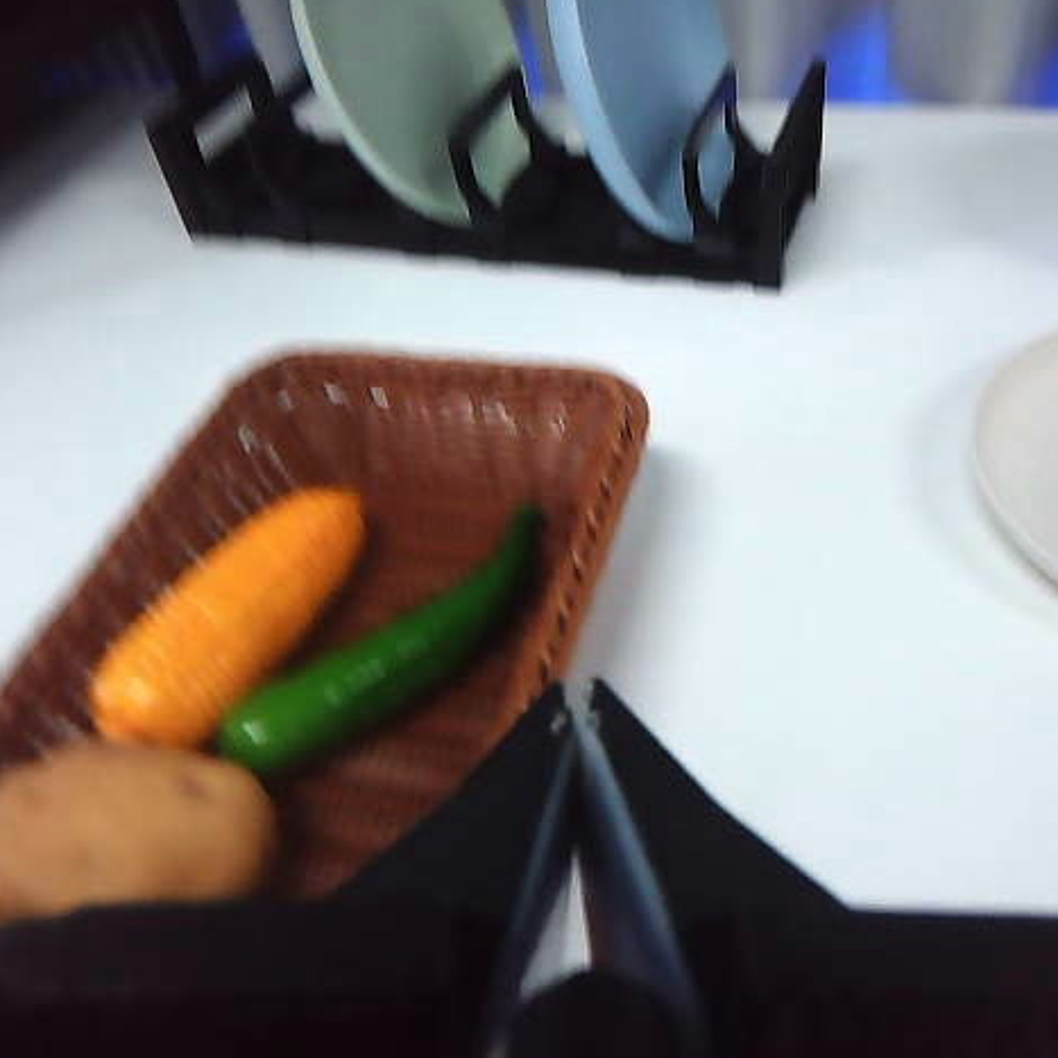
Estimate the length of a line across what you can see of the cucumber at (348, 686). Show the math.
True span ≈ 13.7 cm
Edges: (238, 761), (535, 561)
Apparent span = √((535 − 238)² + (761 − 561)²) = 358 px
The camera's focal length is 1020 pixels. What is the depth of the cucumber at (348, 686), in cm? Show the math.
Distance from the camera = focal length × true span / apparent span = 1020 × 13.7 / 358 = 39.0 cm
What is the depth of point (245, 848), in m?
0.319
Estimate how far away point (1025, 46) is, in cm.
67.3
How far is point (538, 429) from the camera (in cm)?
45.2
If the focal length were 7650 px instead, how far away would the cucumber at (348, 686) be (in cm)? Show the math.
Distance from the camera = focal length × true span / apparent span = 7650 × 13.7 / 358 = 292.8 cm
